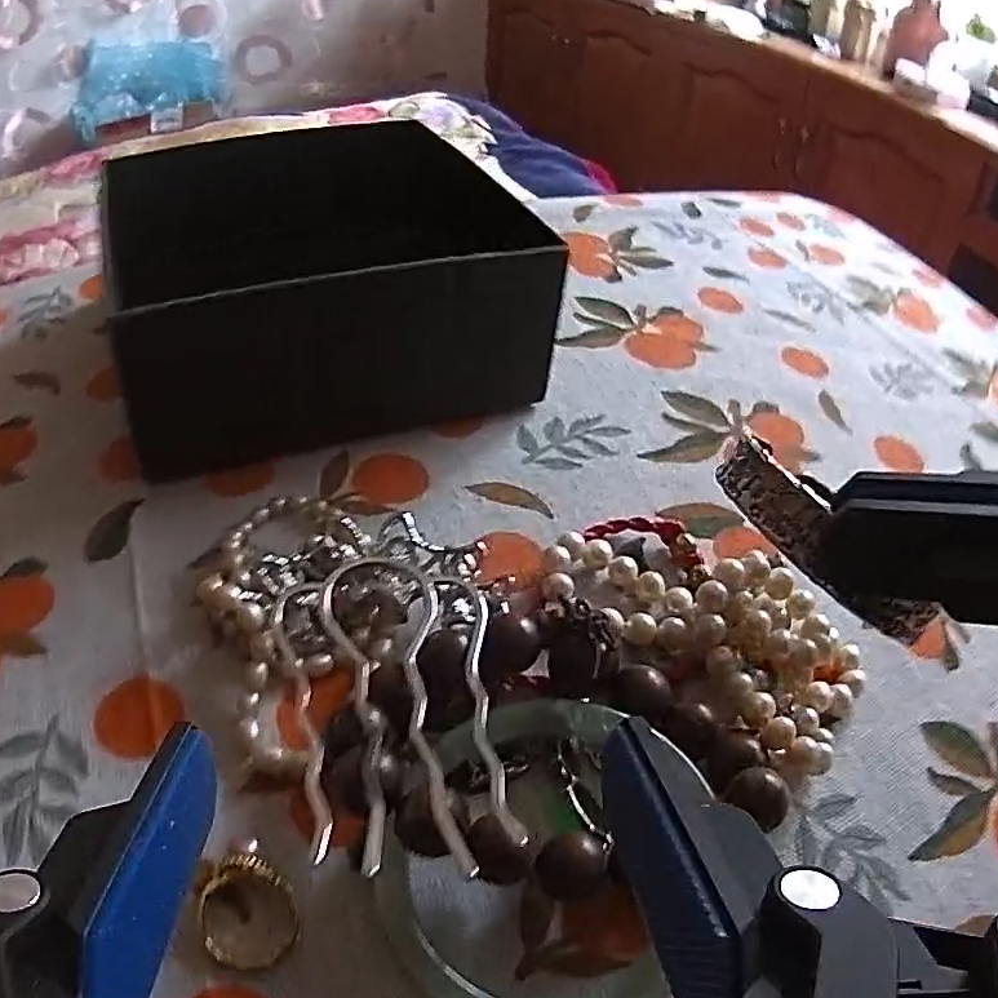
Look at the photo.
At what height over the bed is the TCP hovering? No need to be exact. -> The drop is 3 centimetres.
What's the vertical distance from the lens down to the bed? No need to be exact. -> The camera is at 15 centimetres.
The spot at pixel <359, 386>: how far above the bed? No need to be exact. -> Its height is 2 centimetres.
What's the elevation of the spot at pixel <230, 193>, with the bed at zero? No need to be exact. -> Its height is 4 centimetres.
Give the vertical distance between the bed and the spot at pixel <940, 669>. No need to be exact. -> It's 0 centimetres up.
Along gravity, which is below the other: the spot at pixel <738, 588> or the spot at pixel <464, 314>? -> It's the spot at pixel <738, 588>.
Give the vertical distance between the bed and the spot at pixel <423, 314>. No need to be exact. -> It's 4 centimetres up.
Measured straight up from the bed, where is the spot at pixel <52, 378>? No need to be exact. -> Its height is 0 centimetres.
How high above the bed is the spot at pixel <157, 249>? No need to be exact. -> Its height is 2 centimetres.
